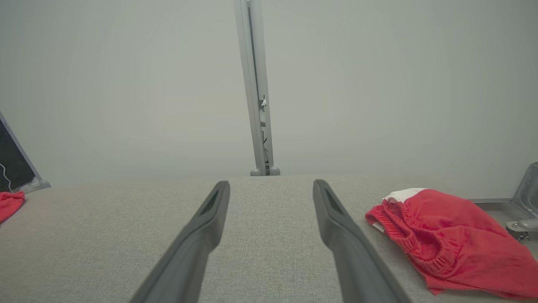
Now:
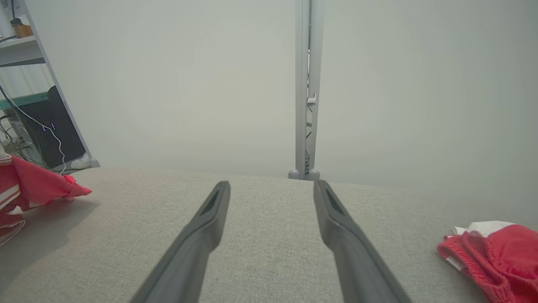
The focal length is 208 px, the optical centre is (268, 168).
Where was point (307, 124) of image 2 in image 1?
[262, 124]
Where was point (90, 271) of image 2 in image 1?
[44, 284]
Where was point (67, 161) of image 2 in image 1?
[15, 188]
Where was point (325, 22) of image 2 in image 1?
[266, 28]
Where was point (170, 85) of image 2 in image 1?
[120, 96]
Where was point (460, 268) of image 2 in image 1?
[383, 230]
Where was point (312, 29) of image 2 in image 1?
[254, 35]
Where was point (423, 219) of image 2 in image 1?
[358, 195]
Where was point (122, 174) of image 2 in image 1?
[74, 190]
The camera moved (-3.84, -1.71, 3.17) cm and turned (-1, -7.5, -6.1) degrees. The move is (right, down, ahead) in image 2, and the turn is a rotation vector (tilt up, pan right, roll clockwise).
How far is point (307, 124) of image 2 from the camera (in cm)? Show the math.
Match in image 1: (262, 124)
Lens distortion: small
With the camera's turn undone = (262, 124) rotated by (1, 7.5, 6.1) degrees = (294, 121)
Parallax in x = 294 − 307 = -13 px
Pixels from centre = 294 − 268 = 26 px
Depth = (focal length × move right − pixels from centre × move ahead) ÷ parallax = (208 × (-3.84) − 26 × 3.17) ÷ (-13) = (-798.72 − 82.42) ÷ (-13) = -881.14 ÷ (-13) = 67.8 cm
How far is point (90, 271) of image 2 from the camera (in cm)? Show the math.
Match in image 1: (44, 284)
Lens distortion: too large to triangulate
Estimated depth ≈ 25.8 cm
